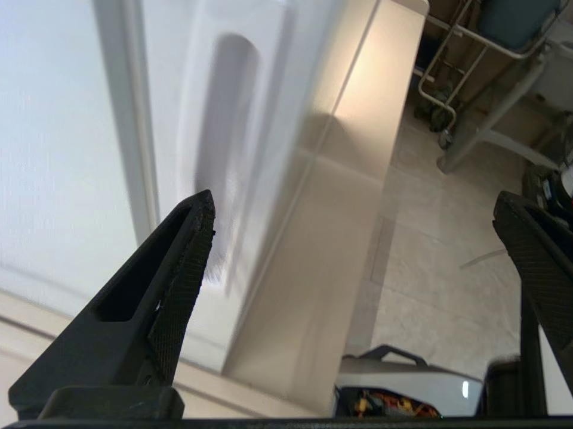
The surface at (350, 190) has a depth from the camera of 48.2 cm.
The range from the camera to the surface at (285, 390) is 33.0 cm.
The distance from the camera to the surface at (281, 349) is 34.9 cm.
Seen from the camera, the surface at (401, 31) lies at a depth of 76.4 cm.
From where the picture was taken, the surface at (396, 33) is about 75.3 cm away.
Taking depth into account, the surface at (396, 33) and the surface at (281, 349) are 66.5 cm apart.
